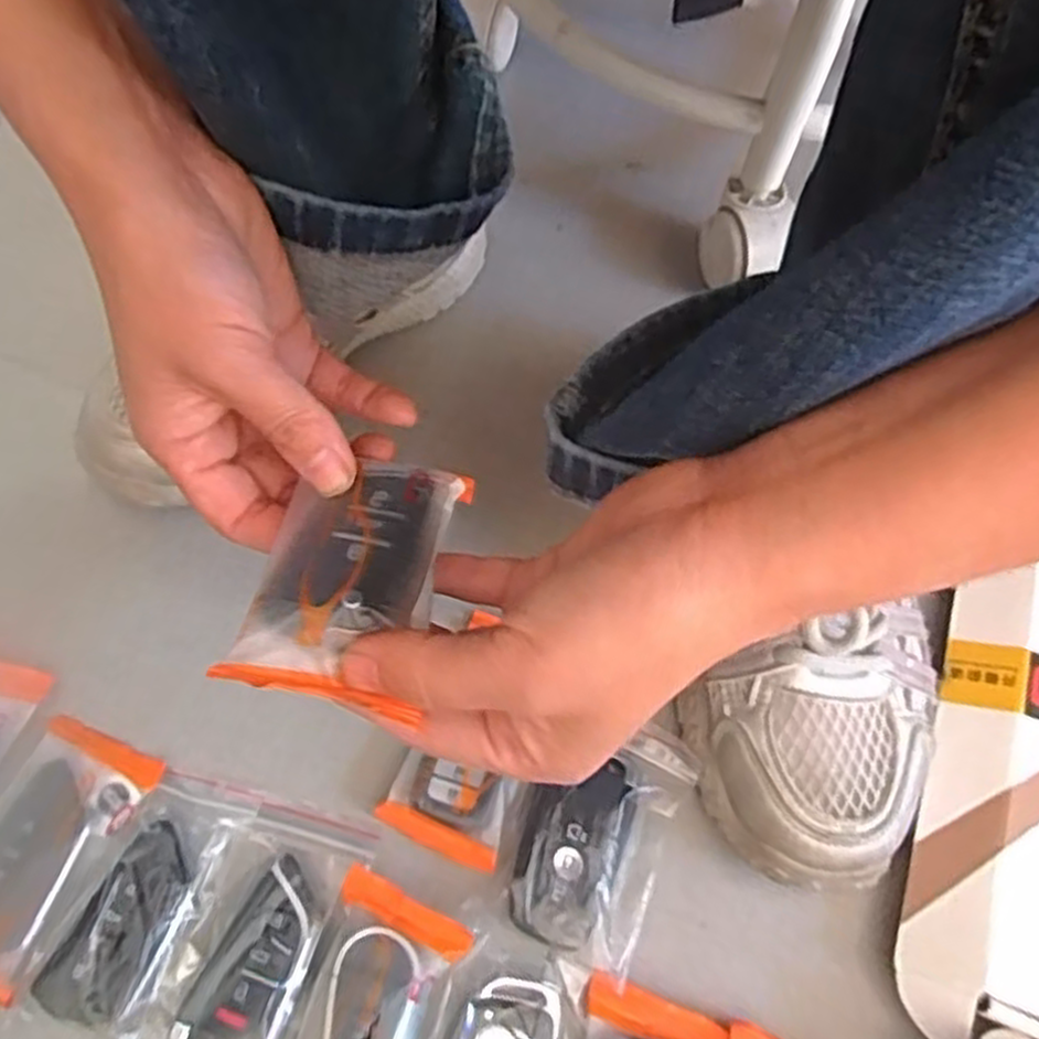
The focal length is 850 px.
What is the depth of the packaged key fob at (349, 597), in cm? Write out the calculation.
Edges: (379, 462), (320, 697)
Physical size: about 7.1 cm
Size in the image = sqrt((379 - 320)^2 + (697 - 462)^2) = 242 px
Depth = focal length * physical size / size in the image = 850 * 7.1 / 242 = 24.9 cm
